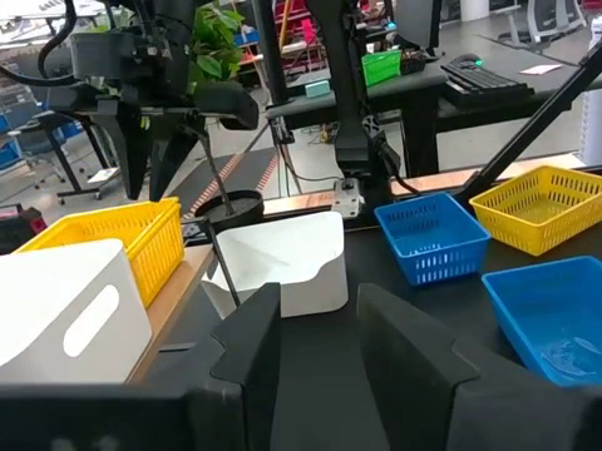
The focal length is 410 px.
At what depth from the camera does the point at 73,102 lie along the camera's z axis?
13.83 inches

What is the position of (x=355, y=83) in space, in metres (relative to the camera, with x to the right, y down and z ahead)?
(0.078, -0.205, 0.590)

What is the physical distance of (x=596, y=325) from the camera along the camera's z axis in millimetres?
410

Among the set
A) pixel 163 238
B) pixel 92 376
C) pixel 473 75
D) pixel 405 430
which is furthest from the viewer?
pixel 473 75

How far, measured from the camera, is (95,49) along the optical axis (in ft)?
0.99

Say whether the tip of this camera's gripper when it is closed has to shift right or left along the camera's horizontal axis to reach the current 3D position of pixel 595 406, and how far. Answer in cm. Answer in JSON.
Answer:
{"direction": "right", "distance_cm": 2.1}

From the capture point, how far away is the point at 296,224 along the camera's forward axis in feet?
1.97

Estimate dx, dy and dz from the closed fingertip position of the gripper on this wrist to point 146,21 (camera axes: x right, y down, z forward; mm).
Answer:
(-133, -188, 220)

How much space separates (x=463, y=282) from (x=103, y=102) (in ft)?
1.47

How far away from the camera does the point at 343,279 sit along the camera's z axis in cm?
51.5

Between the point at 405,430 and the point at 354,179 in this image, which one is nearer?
the point at 405,430

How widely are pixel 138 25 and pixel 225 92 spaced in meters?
0.09

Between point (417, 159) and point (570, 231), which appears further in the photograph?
point (417, 159)

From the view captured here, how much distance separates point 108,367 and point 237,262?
0.35 metres

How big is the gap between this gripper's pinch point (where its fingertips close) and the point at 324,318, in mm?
416

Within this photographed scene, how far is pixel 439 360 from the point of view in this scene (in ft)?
0.21

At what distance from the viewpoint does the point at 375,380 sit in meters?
0.09

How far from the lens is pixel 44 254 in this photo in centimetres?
30.0

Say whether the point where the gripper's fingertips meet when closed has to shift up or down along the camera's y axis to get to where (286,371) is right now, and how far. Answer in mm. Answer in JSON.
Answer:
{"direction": "down", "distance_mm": 143}

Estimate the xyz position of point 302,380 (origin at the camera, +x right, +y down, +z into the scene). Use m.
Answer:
(0.001, 0.167, 0.435)

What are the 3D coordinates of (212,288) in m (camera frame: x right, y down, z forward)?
(-0.112, 0.080, 0.506)

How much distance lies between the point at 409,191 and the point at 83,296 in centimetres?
60.1

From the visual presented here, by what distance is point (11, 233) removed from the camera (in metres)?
2.89

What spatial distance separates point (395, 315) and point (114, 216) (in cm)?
40.8

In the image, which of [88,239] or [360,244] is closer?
[88,239]

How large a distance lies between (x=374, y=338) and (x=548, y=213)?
0.61m

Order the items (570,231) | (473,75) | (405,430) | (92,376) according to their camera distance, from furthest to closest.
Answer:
(473,75) > (570,231) > (92,376) > (405,430)
